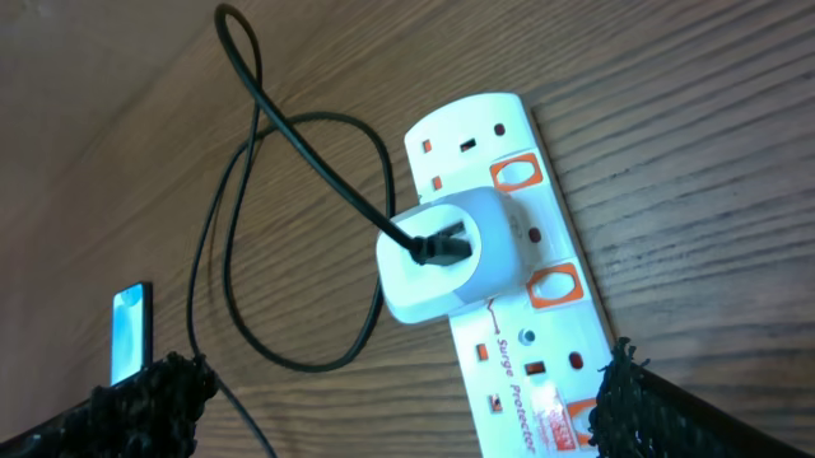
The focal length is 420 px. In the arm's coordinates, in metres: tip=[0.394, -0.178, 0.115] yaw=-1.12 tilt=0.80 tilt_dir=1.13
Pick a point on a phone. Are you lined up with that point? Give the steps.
Phone: pixel (131, 347)
Going straight down, the gripper lands at: (531, 341)
Offset right in the image ≈ -0.422 m
Offset up in the image ≈ -0.037 m
Image right, in the arm's axes = (cos(yaw), sin(yaw)) = (cos(-1.12), sin(-1.12)) = (0.436, -0.900)
Image up, in the arm's axes = (-sin(yaw), cos(yaw)) = (0.900, 0.436)
Move = offset right * image right + offset up * image up = -0.422 * (0.436, -0.900) + (-0.037) * (0.900, 0.436) = (-0.217, 0.364) m
New position = tip + move = (0.394, -0.178) + (-0.217, 0.364) = (0.177, 0.186) m
Distance to move = sqrt((-0.217)^2 + 0.364^2) = 0.424 m
Lined up (within 0.02 m)? 0.424 >= 0.02, so no
